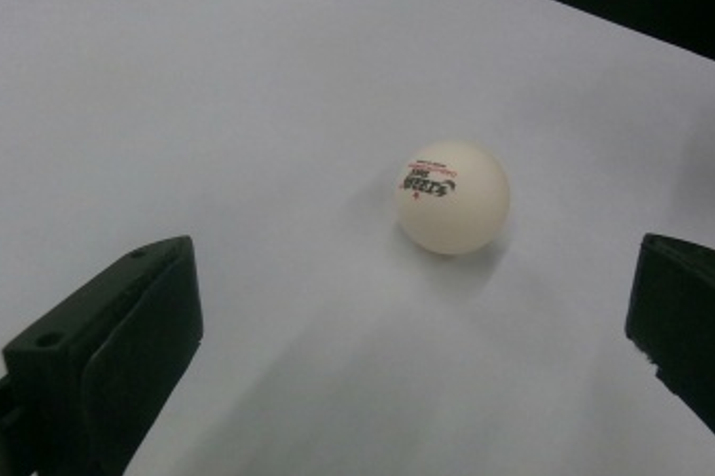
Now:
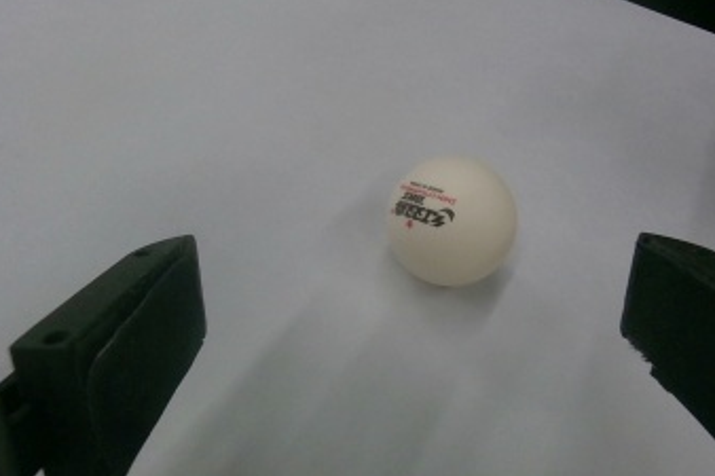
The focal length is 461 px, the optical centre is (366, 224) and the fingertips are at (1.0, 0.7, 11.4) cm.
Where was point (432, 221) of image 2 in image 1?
[435, 191]
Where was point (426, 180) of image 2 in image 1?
[430, 158]
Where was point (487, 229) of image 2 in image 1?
[484, 200]
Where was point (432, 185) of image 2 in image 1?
[436, 161]
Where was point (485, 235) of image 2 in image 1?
[482, 205]
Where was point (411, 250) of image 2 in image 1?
[417, 220]
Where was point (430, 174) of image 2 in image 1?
[434, 153]
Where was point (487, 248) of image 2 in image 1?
[484, 218]
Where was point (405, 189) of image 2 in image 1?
[412, 167]
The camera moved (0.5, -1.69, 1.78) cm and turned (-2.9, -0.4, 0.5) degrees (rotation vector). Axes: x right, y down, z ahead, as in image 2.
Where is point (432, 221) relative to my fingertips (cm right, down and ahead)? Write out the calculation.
Match in image 1: (435, 191)
Lens distortion: small
Without the rotation = (435, 191) rotated by (2.9, 0.4, -0.5) degrees = (438, 167)
Disparity in y = 167 − 221 = -54 px
Pixels from centre = 167 − 224 = -57 px
Depth = (focal length × move down − pixels from centre × move ahead) / disparity = (461 × (-1.69) − (-57) × 1.78) / (-54) = (-779.09 − (-101.46)) / (-54) = -677.63 / (-54) = 12.5 cm
Right of the camera = (x − centre x) × depth / focal length = (432 − 366) × 12.5 / 461 = 1.8 cm
Down from the camera = (y − centre y) × depth / focal length = (221 − 224) × 12.5 / 461 = -0.1 cm
Offset = (right, down, depth) − fingertips = (1.8, -0.1, 12.5) − (1.0, 0.7, 11.4) = (0.8, -0.8, 1.1) cm
Between the fingers? maybe
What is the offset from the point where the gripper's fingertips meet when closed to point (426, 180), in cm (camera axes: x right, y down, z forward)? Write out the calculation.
Match in image 1: (430, 158)
Lens distortion: small
Without the rotation = (430, 158) rotated by (2.9, 0.4, -0.5) degrees = (433, 133)
Disparity in y = 133 − 180 = -47 px
Pixels from centre = 133 − 224 = -91 px
Depth = (focal length × move down − pixels from centre × move ahead) / disparity = (461 × (-1.69) − (-91) × 1.78) / (-47) = (-779.09 − (-161.98)) / (-47) = -617.11 / (-47) = 13.1 cm
Right of the camera = (x − centre x) × depth / focal length = (426 − 366) × 13.1 / 461 = 1.7 cm
Down from the camera = (y − centre y) × depth / focal length = (180 − 224) × 13.1 / 461 = -1.3 cm
Offset = (right, down, depth) − fingertips = (1.7, -1.3, 13.1) − (1.0, 0.7, 11.4) = (0.7, -2.0, 1.7) cm
Between the fingers? no
